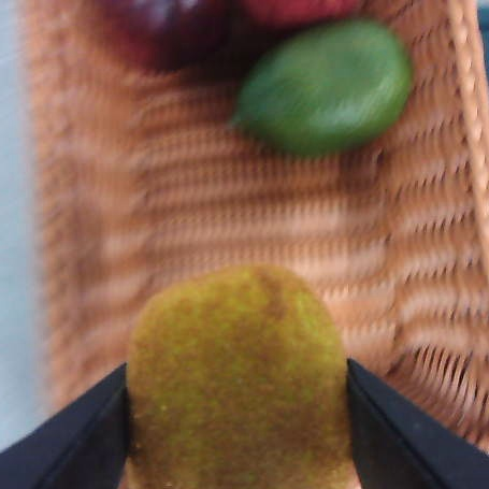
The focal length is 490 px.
Q: To grasp the green fruit at (x=326, y=87), what opening width is needed?
[A] 0.037 meters
[B] 0.142 meters
[C] 0.090 meters
[D] 0.057 meters
A: D
Q: How much distance separates the camera from the green fruit at (x=326, y=87)?
[A] 0.360 meters
[B] 0.133 meters
[C] 0.081 meters
[D] 0.219 meters
A: D
Q: Give me the longest visible dimension of the green fruit at (x=326, y=87).
[A] 0.083 meters
[B] 0.166 meters
A: A
